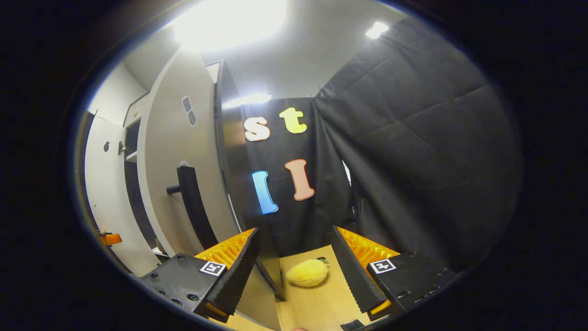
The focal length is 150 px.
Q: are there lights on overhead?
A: Yes, they're on.
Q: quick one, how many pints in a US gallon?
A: 8 pints
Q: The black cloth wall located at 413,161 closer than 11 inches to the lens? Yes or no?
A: No.
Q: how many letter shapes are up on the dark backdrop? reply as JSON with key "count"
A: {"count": 4}
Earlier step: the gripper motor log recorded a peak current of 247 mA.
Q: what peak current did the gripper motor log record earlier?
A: 247 mA
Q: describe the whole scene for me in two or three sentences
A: A fisheye view past two gripper fingers shows a fuzzy yellow object on a light wooden surface. Behind it, colored letters hang on a black fabric backdrop, with a pale door or panel with a black handle on the left. Bright lights shine from the ceiling.
